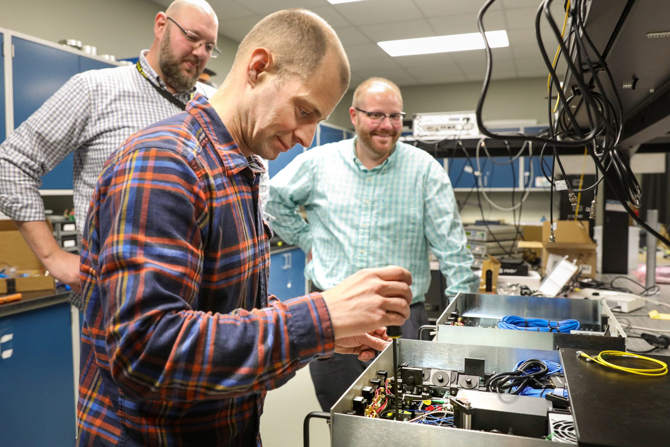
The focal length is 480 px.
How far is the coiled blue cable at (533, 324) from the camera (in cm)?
146.9
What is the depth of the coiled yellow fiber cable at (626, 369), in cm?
81.0
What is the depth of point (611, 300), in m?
2.25
